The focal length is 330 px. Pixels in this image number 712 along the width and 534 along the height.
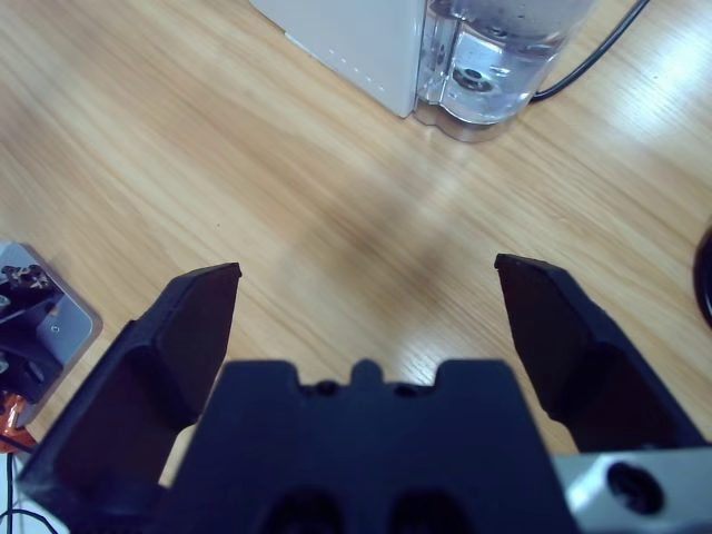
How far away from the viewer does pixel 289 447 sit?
45mm

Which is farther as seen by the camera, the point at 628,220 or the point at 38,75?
the point at 38,75

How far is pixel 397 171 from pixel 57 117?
0.988 ft

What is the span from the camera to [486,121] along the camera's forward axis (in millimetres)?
228

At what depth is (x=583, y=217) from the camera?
0.240m

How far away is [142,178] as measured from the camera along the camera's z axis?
0.267 m

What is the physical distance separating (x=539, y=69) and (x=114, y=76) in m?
0.334

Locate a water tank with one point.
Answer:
(490, 56)

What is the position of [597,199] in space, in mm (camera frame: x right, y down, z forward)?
(170, -60, 241)

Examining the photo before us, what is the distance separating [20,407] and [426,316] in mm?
314

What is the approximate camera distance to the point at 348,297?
24.6 centimetres

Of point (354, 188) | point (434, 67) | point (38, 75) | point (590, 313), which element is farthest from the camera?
point (38, 75)

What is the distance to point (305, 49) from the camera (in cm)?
26.6

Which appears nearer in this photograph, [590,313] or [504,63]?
[590,313]

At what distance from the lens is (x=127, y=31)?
283mm

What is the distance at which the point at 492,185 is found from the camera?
0.811 feet

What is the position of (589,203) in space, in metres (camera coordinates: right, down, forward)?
(0.164, -0.058, 0.241)

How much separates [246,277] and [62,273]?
15.5 centimetres
